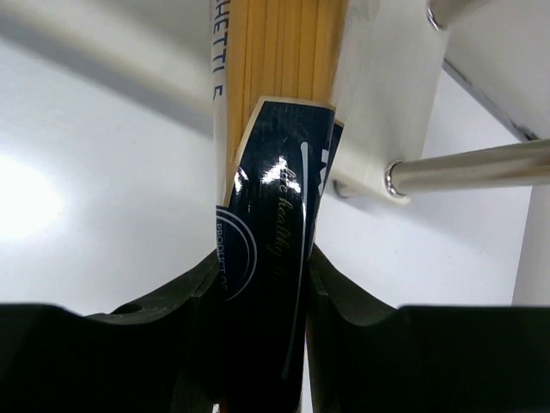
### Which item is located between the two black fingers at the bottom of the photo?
A pack of spaghetti

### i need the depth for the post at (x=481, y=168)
20.4 cm

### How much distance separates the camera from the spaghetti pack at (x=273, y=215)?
10.1 cm

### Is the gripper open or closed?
The gripper is closed on an object.

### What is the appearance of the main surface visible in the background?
The background surface is plain, white and slightly glossy, with a bright reflection on the left.

